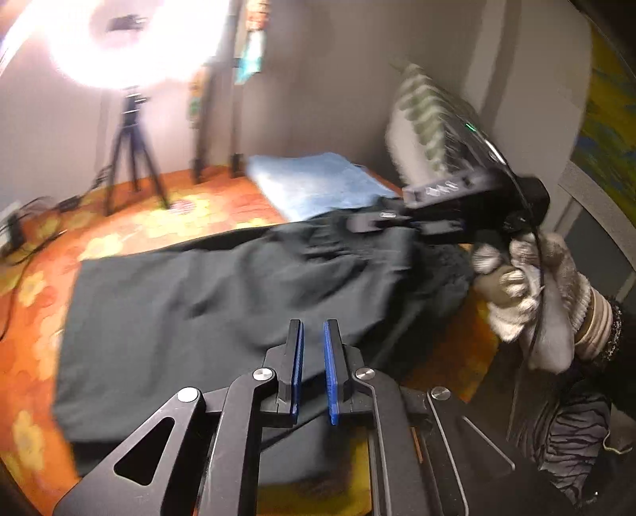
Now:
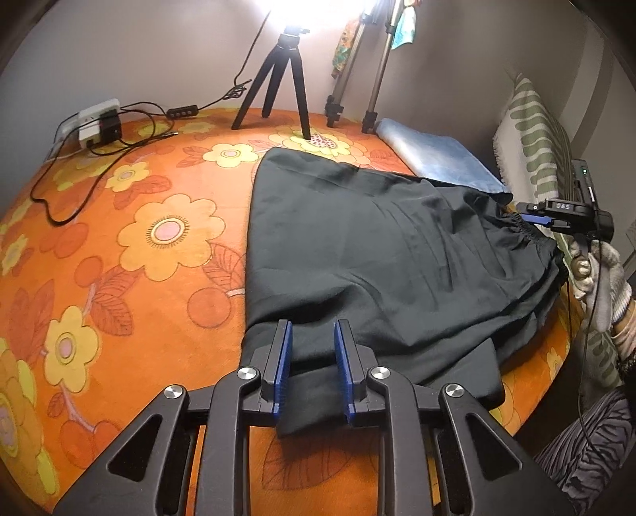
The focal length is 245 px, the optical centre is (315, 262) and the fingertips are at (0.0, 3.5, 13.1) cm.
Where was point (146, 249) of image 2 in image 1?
[50, 360]
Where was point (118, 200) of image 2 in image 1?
[27, 315]
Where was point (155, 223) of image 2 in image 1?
[52, 336]
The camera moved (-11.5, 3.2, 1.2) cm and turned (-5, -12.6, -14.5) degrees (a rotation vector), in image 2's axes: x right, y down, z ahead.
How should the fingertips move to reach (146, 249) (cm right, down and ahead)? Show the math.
Match in image 1: (50, 360)
Lens distortion: too large to triangulate
Estimated depth ≈ 16.9 cm
Right of the camera ≈ -14.1 cm
Down from the camera ≈ -1.1 cm
Offset = (right, down, depth) - fingertips = (-14.1, -1.1, 16.9) - (0.0, 3.5, 13.1) = (-14.1, -4.6, 3.8) cm
Between the fingers? no
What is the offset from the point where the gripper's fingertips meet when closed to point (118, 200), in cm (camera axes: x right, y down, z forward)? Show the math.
Match in image 1: (27, 315)
Lens distortion: too large to triangulate
Estimated depth ≈ 19.7 cm
Right of the camera ≈ -21.6 cm
Down from the camera ≈ -6.8 cm
Offset = (right, down, depth) - fingertips = (-21.6, -6.8, 19.7) - (0.0, 3.5, 13.1) = (-21.6, -10.3, 6.6) cm
Between the fingers? no
